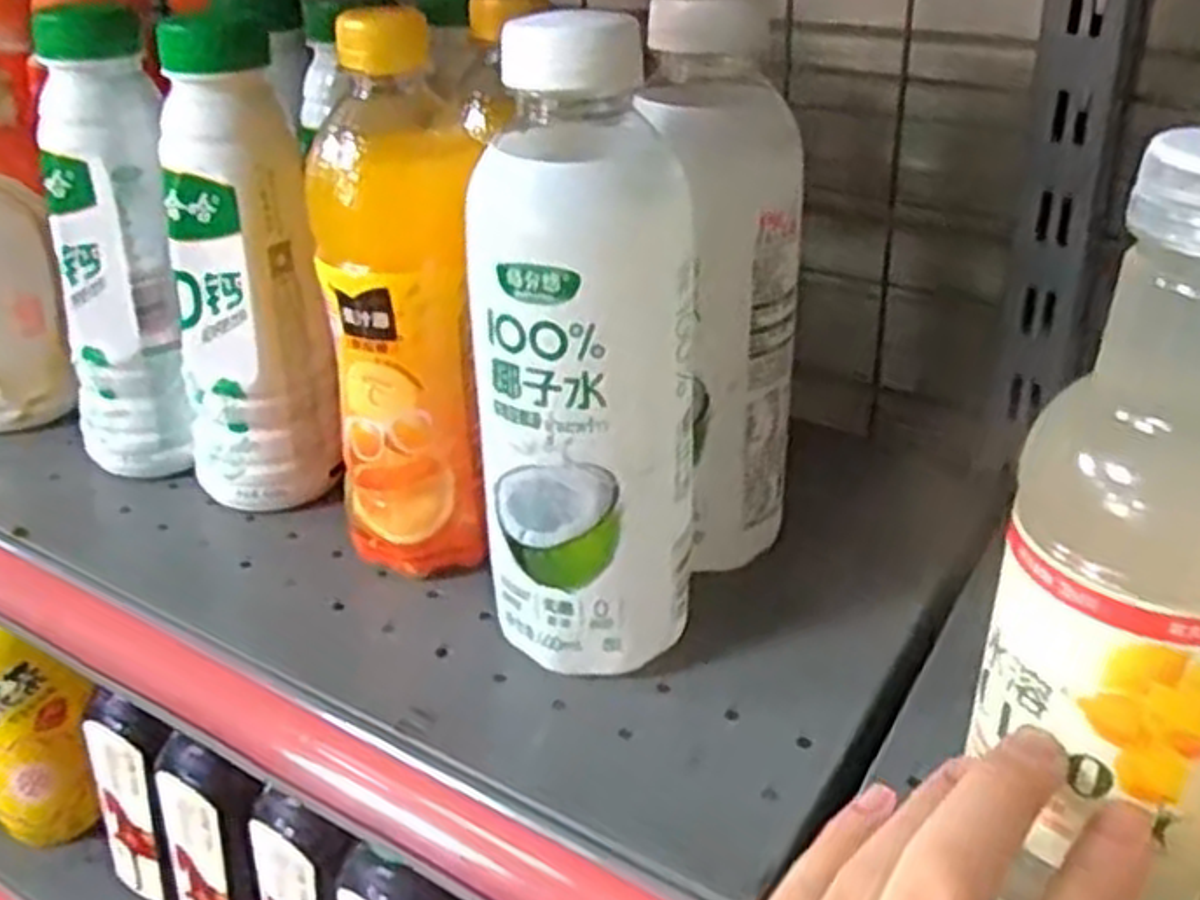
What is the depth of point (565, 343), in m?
0.32
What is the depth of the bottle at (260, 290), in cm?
44.9
